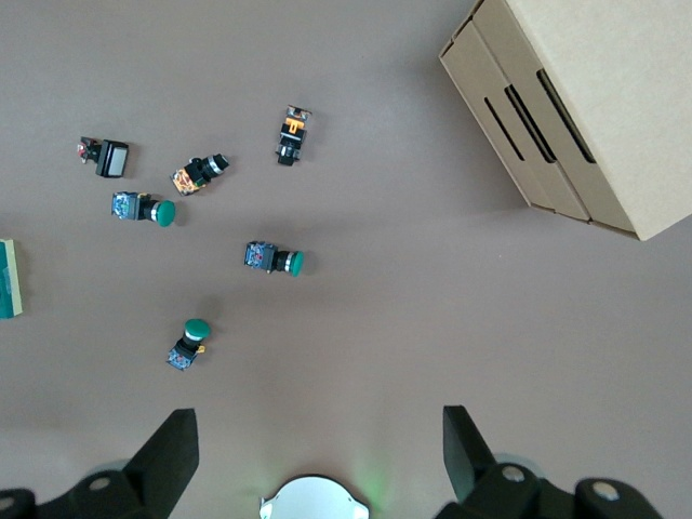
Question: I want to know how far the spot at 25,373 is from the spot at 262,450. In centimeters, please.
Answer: The distance is about 41.3 cm.

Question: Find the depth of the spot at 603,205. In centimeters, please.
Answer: It's roughly 37.5 cm from the lens.

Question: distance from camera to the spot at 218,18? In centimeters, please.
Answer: It's roughly 54.7 cm from the lens.

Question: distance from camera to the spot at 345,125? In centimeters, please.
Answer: Somewhere near 57.4 cm.

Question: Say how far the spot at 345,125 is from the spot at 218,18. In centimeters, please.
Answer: I'd say 21.5 cm.

